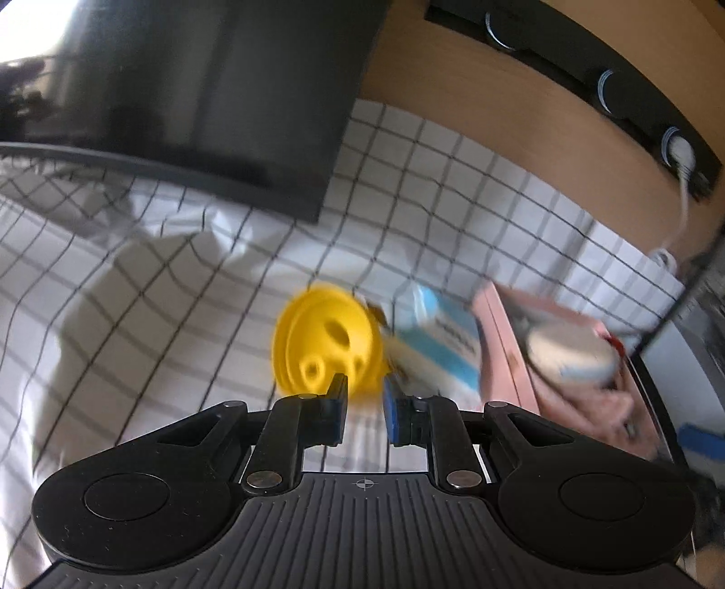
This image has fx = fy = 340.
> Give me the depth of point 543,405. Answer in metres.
0.233 m.
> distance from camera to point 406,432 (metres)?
0.100 m.
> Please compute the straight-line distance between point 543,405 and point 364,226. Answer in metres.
0.246 m.
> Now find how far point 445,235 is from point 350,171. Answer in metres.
0.130 m.
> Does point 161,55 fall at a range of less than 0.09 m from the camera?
No.
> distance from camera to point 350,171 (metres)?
0.354 m.
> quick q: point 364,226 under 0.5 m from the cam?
Yes.
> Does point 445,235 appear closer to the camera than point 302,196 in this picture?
No.
